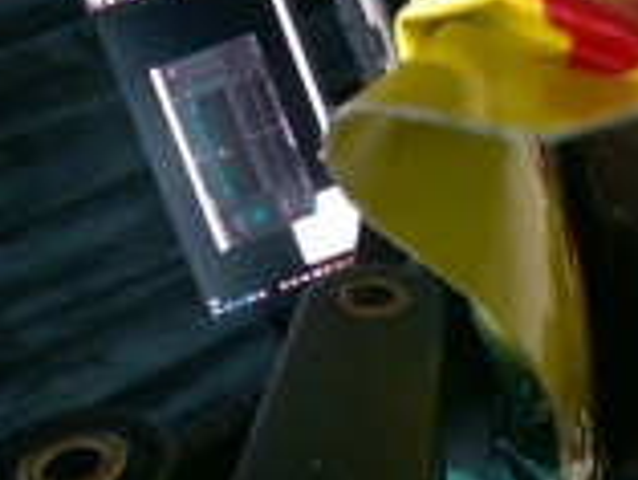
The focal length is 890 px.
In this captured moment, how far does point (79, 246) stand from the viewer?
2.337 metres

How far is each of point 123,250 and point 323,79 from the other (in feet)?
2.572

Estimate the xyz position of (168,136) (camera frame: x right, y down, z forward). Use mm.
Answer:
(-295, -213, 1848)

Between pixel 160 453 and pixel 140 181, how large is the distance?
2.263 metres

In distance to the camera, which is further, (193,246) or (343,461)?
(193,246)

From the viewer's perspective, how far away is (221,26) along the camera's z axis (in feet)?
5.856

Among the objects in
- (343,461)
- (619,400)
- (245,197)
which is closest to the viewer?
(343,461)

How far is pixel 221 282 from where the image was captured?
189.9 cm

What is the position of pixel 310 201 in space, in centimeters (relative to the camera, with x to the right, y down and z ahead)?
(-1.0, -8.1, 183.6)

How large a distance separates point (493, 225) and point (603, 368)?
1.9 centimetres

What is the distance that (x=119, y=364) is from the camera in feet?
7.834

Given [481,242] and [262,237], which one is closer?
[481,242]

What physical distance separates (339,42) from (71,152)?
79.8 cm

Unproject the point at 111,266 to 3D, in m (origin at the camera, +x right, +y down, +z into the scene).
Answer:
(-0.504, 0.060, 2.337)

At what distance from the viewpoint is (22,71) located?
226.9 cm

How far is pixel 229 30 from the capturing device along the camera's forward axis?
1.785 metres

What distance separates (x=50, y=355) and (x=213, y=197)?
0.801 m

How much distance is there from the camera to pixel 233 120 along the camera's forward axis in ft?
5.979

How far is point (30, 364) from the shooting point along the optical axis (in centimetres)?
241.2

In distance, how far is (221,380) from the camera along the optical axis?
236.5 cm

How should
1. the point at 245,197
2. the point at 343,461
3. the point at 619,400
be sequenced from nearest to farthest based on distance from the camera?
the point at 343,461
the point at 619,400
the point at 245,197
